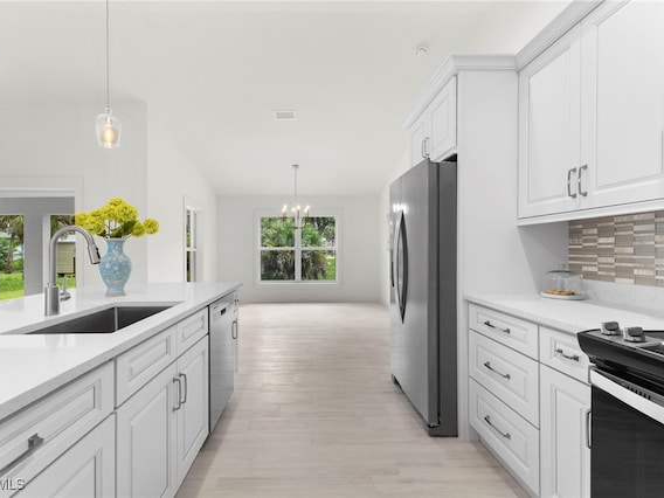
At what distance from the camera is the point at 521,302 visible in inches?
81.6

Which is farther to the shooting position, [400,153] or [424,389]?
[400,153]

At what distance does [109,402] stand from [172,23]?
11.8ft

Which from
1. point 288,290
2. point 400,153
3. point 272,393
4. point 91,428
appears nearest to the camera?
point 91,428

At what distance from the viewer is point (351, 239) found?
27.9ft

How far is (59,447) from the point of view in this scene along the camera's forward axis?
843 mm

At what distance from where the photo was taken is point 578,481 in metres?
1.46

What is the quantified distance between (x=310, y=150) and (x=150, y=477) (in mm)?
5496

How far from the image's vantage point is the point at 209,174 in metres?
7.21

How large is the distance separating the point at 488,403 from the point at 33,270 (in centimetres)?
547

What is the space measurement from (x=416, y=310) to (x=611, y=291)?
1060mm

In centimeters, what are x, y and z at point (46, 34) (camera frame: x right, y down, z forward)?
(-267, -200, 354)

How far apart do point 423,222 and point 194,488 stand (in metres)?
1.93

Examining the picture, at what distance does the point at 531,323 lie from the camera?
176 cm

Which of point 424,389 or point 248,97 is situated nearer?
point 424,389

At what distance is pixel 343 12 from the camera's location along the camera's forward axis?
11.3ft

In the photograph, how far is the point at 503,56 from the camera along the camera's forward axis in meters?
2.40

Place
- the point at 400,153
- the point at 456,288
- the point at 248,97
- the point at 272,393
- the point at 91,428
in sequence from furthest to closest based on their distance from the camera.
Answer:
1. the point at 400,153
2. the point at 248,97
3. the point at 272,393
4. the point at 456,288
5. the point at 91,428

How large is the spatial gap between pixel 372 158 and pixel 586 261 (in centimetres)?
470

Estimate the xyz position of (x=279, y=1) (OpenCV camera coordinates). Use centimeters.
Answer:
(-45, -213, 334)

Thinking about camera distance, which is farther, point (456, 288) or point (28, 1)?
point (28, 1)

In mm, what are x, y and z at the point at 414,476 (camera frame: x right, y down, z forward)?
(418, 1160, 2002)

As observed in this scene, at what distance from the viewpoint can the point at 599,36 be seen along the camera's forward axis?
5.76 feet
